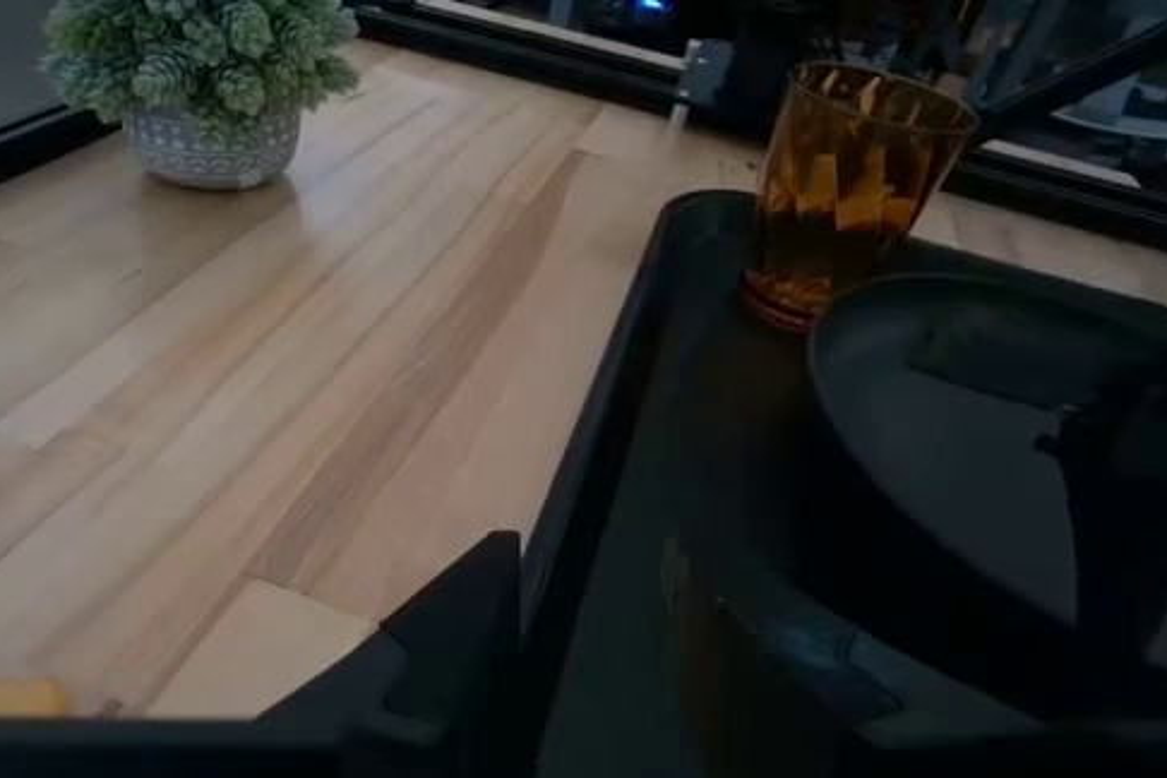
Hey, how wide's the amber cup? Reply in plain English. Width-wise, the amber cup comes in at 7.4 cm.
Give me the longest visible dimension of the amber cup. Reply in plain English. The estimated length of the amber cup is 13.0 cm.
